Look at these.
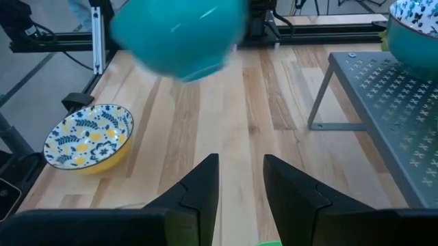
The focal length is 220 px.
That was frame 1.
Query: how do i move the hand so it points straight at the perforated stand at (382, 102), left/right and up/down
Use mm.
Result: Move 150 mm to the right and 1 mm up.
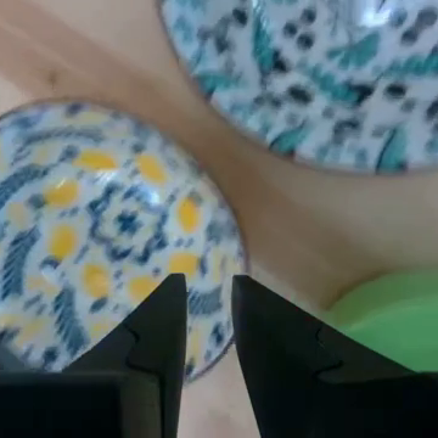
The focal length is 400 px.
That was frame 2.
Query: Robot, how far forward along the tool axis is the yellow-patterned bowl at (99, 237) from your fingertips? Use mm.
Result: 85 mm forward.
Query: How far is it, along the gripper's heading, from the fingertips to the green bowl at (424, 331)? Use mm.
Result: Approximately 23 mm.
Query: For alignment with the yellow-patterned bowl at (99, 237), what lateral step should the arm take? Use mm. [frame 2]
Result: About 46 mm to the left, I think.
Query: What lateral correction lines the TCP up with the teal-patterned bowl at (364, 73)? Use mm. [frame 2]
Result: Close to 58 mm to the right.
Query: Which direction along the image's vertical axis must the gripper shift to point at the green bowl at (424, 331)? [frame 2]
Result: That's a move down.
